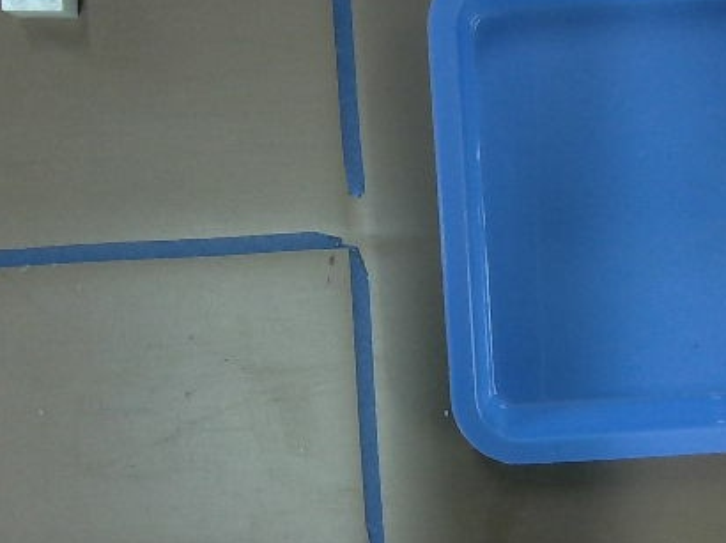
Is pixel 634,315 less than 70 cm away from where the picture was taken? Return a boolean.
=> True
Is pixel 666,126 more distant from the camera than 70 cm? Return a boolean.
=> False
Is the gap between the camera and pixel 92,68 smaller than 30 cm? Return a boolean.
=> False
